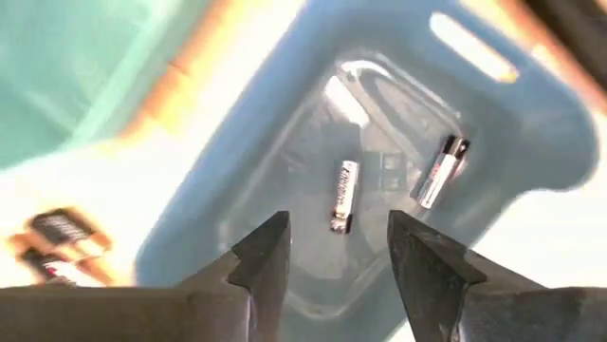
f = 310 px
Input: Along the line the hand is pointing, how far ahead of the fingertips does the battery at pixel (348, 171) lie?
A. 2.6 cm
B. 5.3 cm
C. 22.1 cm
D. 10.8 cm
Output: D
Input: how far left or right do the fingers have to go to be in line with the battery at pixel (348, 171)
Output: right by 1.8 cm
